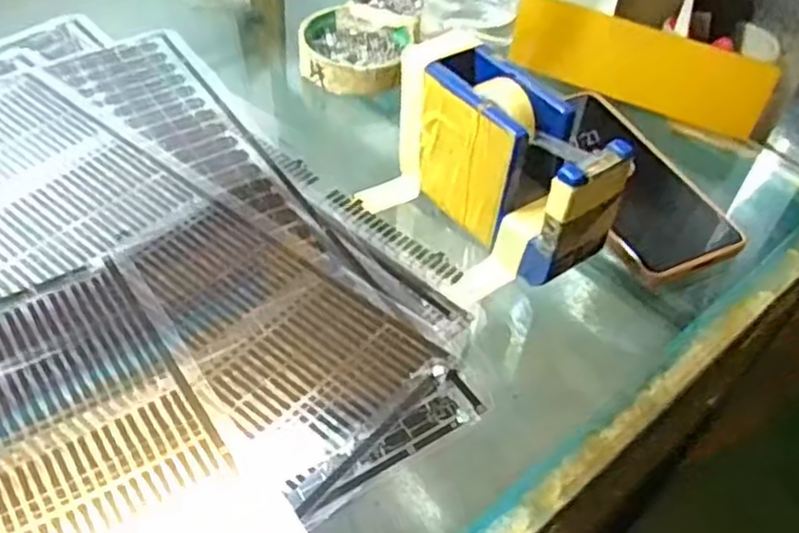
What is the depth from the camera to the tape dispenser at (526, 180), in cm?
40.0
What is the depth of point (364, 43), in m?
0.51
